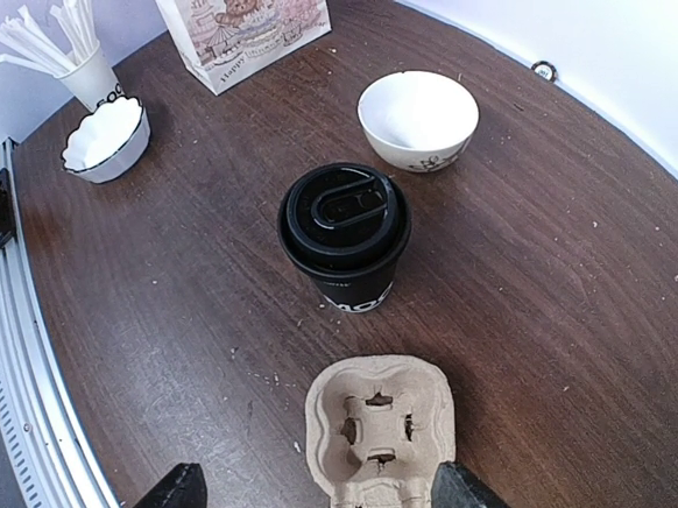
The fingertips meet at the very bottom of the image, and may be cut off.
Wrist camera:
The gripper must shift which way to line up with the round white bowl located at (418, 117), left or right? Right
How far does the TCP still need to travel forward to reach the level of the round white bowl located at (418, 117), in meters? 0.366 m
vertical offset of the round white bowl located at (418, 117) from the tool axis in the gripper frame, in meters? 0.087 m up
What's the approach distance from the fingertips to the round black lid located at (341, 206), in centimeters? 18.3 cm
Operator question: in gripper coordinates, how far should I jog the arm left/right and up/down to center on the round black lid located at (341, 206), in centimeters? 1.7 cm to the right and 2.8 cm up
